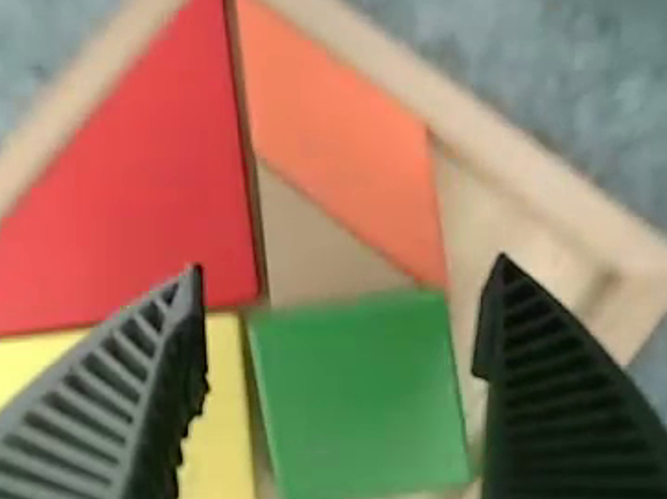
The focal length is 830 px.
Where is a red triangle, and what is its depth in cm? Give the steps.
Position in the image: (142, 197)
Edges: (59, 154), (237, 303)
Size in the image = √((237 - 59)² + (303 - 154)²) = 232 px
Actual size ≈ 4.7 cm
Depth = focal length × actual size / size in the image = 830 × 4.7 / 232 = 16.8 cm
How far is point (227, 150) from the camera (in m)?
0.166
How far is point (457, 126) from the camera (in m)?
0.164
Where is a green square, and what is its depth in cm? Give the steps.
Position in the image: (356, 376)
Edges: (345, 302), (373, 497)
Size in the image = √((373 - 345)² + (497 - 302)²) = 197 px
Actual size ≈ 3.5 cm
Depth = focal length × actual size / size in the image = 830 × 3.5 / 197 = 14.7 cm
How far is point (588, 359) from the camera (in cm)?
10.2
